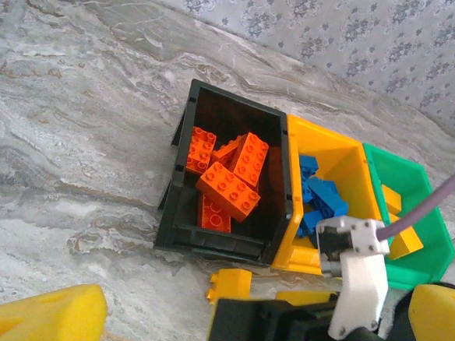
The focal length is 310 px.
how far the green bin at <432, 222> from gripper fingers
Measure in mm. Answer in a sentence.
From the end effector fingertips to the green bin at <432, 222> it is 409 millimeters.

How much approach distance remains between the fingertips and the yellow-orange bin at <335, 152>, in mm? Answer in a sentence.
The along-axis distance from the fingertips to the yellow-orange bin at <335, 152> works out to 334 millimeters.

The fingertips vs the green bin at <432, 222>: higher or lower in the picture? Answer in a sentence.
In the picture, the fingertips appear lower than the green bin at <432, 222>.

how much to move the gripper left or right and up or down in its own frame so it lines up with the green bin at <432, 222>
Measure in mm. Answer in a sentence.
Aligning the claw with the green bin at <432, 222> in gripper coordinates takes 243 millimeters to the right and 152 millimeters down.

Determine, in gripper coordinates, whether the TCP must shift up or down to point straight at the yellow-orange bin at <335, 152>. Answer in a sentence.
In the tool frame, pointing straight at the yellow-orange bin at <335, 152> requires the gripper to move down.

